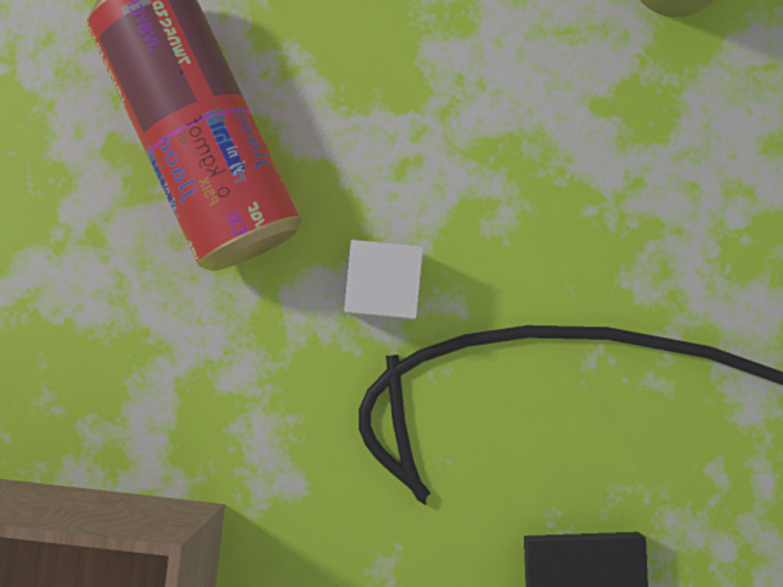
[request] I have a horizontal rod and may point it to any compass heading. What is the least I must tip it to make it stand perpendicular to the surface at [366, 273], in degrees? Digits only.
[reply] 90
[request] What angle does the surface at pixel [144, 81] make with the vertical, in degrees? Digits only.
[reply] 67
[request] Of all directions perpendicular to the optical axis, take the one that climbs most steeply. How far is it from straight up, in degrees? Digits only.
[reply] 87
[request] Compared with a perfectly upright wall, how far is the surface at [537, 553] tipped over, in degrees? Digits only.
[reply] 90
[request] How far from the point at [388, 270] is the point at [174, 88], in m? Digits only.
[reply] 0.127
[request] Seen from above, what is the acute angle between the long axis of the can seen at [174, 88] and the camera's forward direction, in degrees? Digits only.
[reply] 22
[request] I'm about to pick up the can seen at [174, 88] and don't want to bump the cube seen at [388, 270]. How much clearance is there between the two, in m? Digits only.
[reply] 0.026
